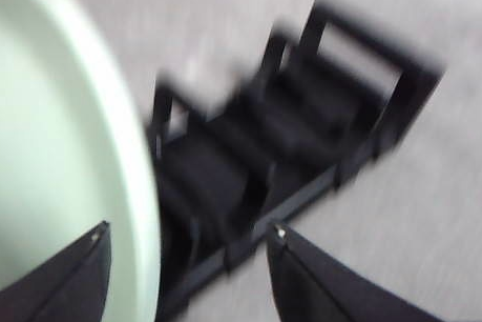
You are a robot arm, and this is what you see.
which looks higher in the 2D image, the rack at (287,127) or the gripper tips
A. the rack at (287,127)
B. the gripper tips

A

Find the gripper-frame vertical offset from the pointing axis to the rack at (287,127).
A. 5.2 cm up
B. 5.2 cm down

B

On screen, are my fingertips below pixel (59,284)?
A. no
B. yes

A

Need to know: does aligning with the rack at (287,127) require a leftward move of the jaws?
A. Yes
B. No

B

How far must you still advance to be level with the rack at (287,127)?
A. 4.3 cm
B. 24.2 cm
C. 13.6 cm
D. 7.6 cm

B

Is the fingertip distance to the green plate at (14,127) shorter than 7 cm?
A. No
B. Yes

A

